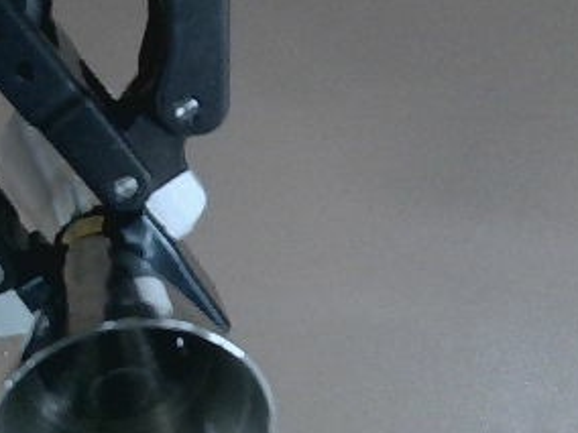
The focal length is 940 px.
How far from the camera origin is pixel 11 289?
0.188m

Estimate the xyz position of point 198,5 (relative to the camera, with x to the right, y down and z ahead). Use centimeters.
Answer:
(-1.7, -3.8, 17.4)

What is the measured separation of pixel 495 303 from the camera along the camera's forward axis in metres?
0.432

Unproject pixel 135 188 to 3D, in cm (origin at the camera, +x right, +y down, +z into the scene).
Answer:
(-3.0, -0.6, 18.5)

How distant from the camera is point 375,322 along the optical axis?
1.375 ft

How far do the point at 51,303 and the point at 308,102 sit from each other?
0.247 meters

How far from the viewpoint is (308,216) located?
40.6 cm

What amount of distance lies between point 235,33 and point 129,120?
0.705ft

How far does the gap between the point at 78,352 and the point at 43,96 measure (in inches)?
1.87

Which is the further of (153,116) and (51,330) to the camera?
(153,116)

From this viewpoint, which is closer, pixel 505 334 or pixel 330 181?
pixel 330 181

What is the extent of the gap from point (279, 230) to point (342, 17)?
0.300ft

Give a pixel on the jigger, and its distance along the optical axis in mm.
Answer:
(127, 427), 172 mm

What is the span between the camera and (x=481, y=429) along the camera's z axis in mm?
438

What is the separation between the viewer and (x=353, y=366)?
41.9 centimetres

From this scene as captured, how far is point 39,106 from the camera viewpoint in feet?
0.559

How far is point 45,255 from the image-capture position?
195mm

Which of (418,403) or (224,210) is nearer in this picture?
(224,210)
